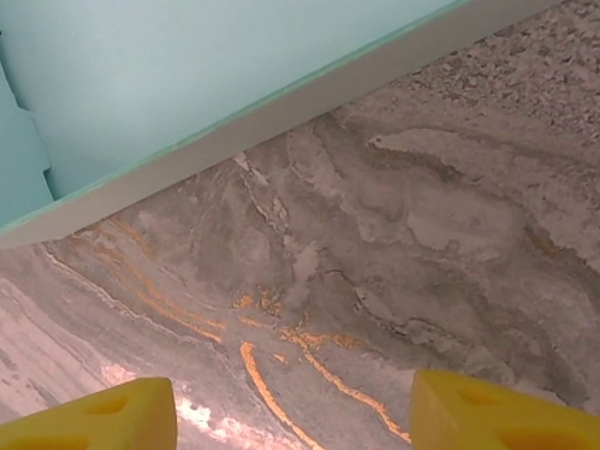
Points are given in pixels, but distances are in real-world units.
the spot at x=333, y=91 to the spot at x=537, y=44 dist:
0.05 m
the spot at x=111, y=23 to the spot at x=473, y=251 dist:
0.11 m
the spot at x=270, y=228 to the spot at x=372, y=61 dist:
0.05 m
the spot at x=473, y=251 camera distance:
0.13 m
the spot at x=270, y=228 range from camera:
0.14 m
the spot at x=372, y=61 depth from viewpoint:
0.10 m
the spot at x=190, y=4 distance from viewpoint:
0.14 m
